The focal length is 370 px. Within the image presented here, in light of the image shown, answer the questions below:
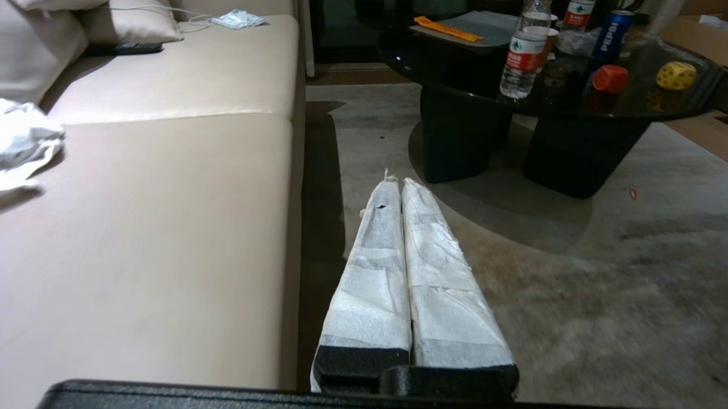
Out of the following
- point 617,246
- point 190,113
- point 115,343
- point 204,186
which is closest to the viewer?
point 115,343

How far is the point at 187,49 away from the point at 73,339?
0.92m

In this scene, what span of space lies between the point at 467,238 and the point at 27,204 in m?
0.96

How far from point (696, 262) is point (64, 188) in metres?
1.47

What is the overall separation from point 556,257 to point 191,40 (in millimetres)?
1229

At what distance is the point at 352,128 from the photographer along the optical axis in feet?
5.23

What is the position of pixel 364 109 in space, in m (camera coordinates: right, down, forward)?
(0.009, -0.487, 1.743)

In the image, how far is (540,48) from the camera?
732 mm

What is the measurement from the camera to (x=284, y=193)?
549mm

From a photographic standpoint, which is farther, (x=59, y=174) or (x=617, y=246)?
(x=617, y=246)

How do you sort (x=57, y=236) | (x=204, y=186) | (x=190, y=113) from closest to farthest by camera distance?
(x=57, y=236) → (x=204, y=186) → (x=190, y=113)

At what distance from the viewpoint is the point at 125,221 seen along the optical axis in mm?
469

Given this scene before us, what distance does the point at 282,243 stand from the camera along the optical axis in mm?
468

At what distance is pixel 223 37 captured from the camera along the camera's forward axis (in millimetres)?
1098

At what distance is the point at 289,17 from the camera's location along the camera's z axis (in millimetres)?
1306

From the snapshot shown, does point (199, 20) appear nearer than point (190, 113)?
No

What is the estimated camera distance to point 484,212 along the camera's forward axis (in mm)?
1178

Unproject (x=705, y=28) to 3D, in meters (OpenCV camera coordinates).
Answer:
(1.728, -0.927, 1.836)

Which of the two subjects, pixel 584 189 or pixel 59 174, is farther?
pixel 584 189

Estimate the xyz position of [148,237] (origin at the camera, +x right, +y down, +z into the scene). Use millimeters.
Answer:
(-262, 31, 449)

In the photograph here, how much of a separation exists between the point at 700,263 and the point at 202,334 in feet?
4.23

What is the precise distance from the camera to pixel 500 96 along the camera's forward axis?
809 millimetres

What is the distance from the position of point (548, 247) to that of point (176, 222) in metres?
0.98
